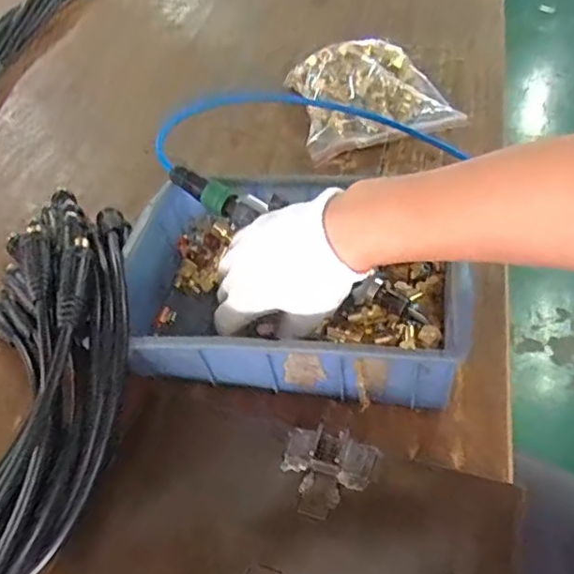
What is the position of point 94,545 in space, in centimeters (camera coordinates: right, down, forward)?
(-13.5, 18.1, 39.3)

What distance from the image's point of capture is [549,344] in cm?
137.4

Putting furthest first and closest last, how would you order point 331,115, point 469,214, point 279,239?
point 331,115 > point 279,239 > point 469,214

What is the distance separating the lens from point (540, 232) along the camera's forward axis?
34.8cm

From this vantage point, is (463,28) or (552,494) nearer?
(552,494)

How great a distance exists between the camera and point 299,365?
17.23 inches

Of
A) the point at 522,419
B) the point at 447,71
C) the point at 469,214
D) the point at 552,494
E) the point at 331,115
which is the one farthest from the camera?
the point at 522,419

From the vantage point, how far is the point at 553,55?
249.8 cm

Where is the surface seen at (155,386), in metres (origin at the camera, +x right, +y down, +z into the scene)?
(-0.116, 0.088, 0.495)

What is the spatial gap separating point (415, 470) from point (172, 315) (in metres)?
0.265

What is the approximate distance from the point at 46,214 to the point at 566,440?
121.7 centimetres

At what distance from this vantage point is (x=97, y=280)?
0.459 metres

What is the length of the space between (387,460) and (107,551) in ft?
0.678

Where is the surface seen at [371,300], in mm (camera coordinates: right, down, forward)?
(71, 11, 471)

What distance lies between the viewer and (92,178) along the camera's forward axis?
2.475 feet

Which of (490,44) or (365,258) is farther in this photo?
(490,44)

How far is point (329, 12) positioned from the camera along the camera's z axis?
42.59 inches

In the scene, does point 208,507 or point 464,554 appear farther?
point 208,507

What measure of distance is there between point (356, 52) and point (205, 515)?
63.4 centimetres

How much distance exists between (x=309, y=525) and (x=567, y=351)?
3.818 ft

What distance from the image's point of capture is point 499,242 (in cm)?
36.2

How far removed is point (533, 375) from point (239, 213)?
42.83 inches

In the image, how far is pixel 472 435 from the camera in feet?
1.414
